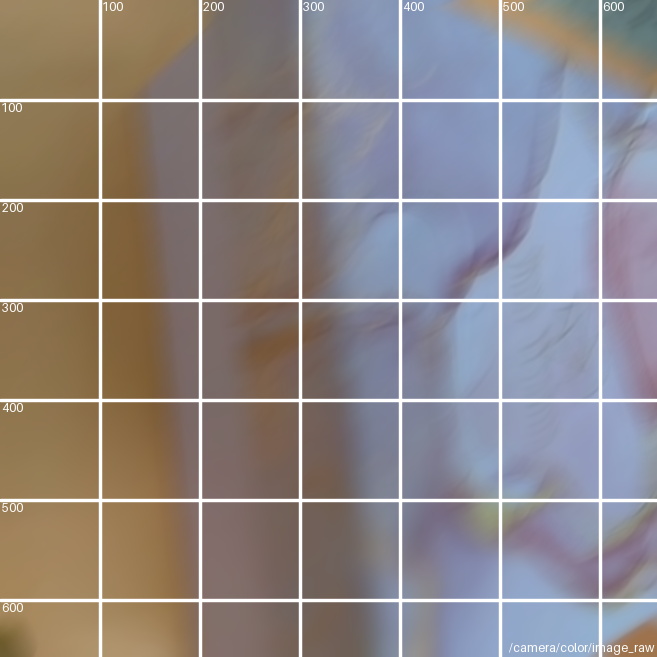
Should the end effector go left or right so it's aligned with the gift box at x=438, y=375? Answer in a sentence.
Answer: I'm going with right.
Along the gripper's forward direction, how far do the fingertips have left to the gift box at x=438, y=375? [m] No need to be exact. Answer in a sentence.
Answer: It's 0.06 m.
